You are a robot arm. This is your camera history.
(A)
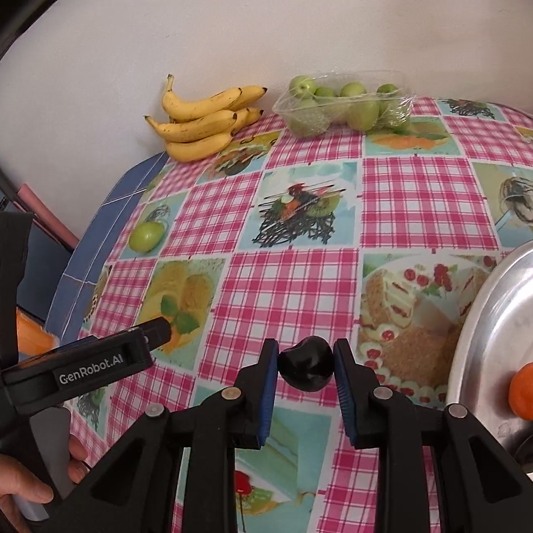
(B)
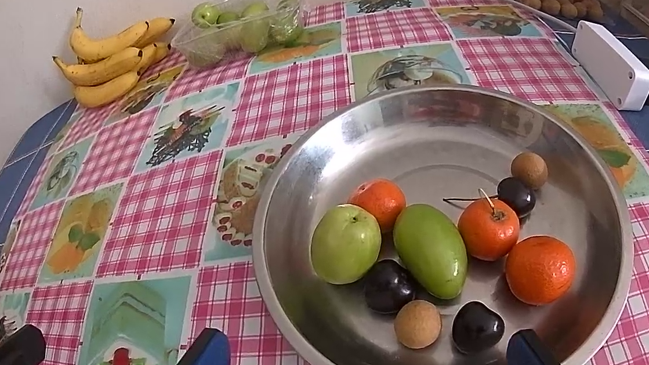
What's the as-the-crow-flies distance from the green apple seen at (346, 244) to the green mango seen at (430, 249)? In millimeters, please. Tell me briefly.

Approximately 44 millimeters.

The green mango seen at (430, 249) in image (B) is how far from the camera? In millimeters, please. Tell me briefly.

Close to 182 millimeters.

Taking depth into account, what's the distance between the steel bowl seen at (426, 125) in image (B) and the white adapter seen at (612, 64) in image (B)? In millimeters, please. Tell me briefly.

Close to 208 millimeters.

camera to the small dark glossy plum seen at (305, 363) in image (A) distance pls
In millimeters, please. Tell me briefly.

Roughly 109 millimeters from the viewpoint.

